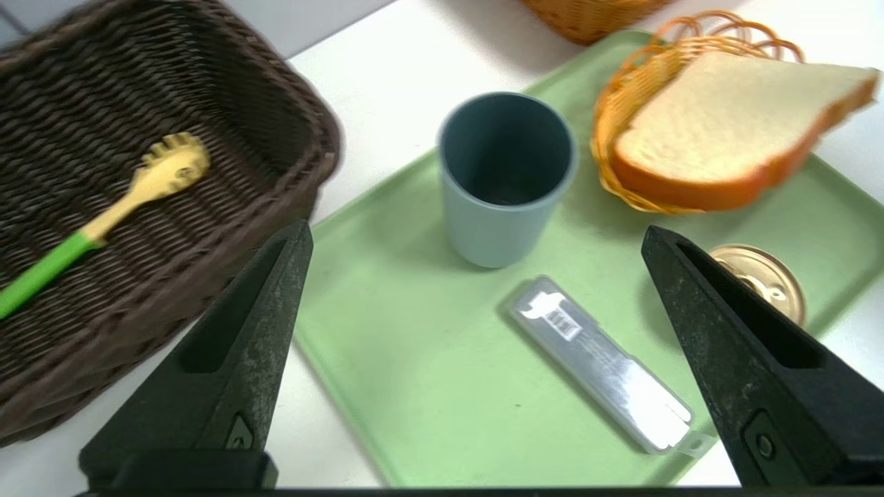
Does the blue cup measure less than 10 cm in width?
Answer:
Yep.
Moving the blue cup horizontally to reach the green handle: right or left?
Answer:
left
